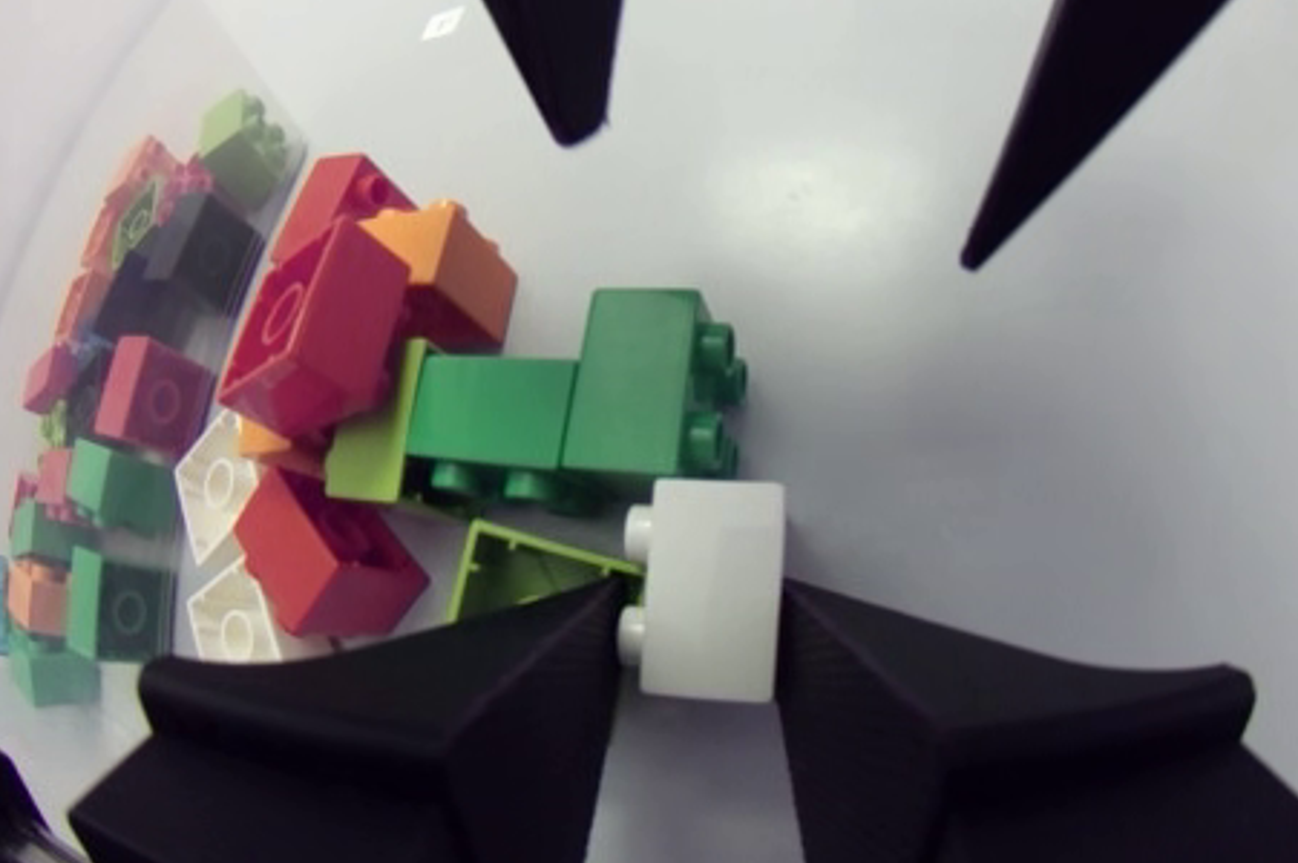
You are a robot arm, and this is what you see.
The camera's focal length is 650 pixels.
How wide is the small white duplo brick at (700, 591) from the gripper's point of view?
Around 2.0 centimetres across.
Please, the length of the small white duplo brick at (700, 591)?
I'd put the small white duplo brick at (700, 591) at 3.3 centimetres.
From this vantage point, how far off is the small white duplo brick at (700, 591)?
9.2 centimetres, roughly.
